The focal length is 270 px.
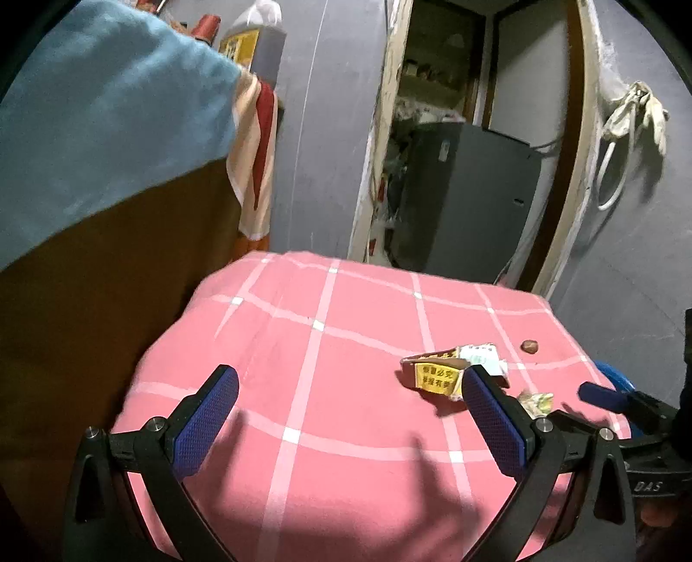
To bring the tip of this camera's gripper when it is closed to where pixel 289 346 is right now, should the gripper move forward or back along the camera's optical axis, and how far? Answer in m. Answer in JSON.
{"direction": "forward", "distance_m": 0.062}

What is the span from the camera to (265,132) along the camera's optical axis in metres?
0.354

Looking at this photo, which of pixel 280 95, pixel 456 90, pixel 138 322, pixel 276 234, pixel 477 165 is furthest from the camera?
pixel 456 90

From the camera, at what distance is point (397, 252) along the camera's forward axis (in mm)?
1483

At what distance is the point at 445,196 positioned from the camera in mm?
967

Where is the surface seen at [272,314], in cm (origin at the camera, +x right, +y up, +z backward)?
(-6.3, -1.9, -21.5)

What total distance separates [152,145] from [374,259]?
4.942 feet

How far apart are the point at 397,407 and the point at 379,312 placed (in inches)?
4.41

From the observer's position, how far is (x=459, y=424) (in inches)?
6.45

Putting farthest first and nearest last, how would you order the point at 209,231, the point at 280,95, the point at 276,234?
the point at 276,234
the point at 280,95
the point at 209,231

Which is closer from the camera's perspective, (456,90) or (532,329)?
(532,329)

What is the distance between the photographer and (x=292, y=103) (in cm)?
47.7

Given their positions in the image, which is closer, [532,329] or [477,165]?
[532,329]

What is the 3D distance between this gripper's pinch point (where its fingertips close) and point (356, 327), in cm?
10.7

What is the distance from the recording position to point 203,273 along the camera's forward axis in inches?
11.21

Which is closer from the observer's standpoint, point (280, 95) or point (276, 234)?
point (280, 95)

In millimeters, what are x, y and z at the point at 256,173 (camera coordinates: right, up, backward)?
(-150, 195, -387)

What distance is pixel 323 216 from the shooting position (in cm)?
63.3

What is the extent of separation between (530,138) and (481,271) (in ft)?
2.621

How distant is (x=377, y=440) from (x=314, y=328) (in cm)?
10.6

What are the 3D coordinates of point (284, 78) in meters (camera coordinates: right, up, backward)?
(-0.142, 0.478, -0.441)

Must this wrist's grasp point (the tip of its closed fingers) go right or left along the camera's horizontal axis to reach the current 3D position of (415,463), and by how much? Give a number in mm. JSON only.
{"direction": "right", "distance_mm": 41}

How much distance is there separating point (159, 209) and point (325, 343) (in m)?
0.172

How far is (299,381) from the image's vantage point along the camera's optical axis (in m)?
0.171

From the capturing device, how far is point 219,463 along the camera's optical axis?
0.107 metres

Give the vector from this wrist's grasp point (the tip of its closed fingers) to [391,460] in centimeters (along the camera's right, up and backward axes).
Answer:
(2.6, -6.6, -0.3)

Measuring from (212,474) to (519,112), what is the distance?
1.784 m
